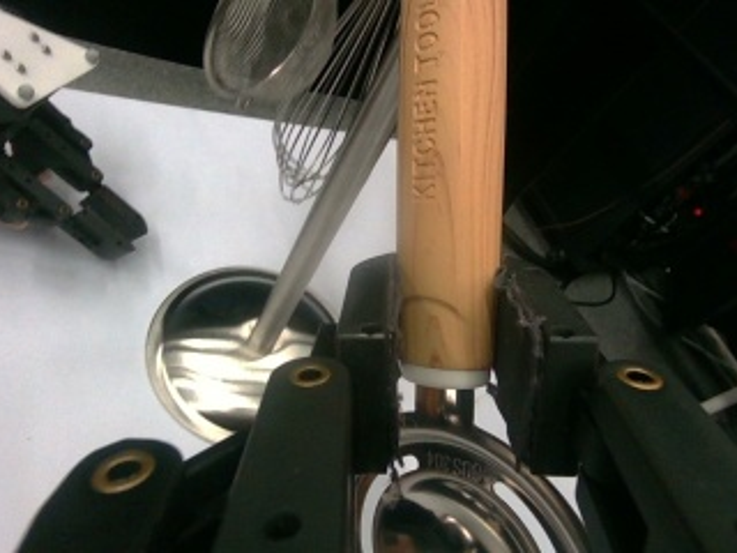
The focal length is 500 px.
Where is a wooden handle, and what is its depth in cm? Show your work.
Location: (454, 28)
Edge pixels: (400, 193), (501, 195)
Span in pixels = sqrt((501 - 400)^2 + (195 - 193)^2) = 101 px
Real span: about 1.9 cm
Distance from the camera = focal length * real span / span in pixels = 500 * 1.9 / 101 = 9.4 cm
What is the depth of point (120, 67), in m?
1.241
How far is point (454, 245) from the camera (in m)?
0.094
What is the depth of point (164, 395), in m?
0.317
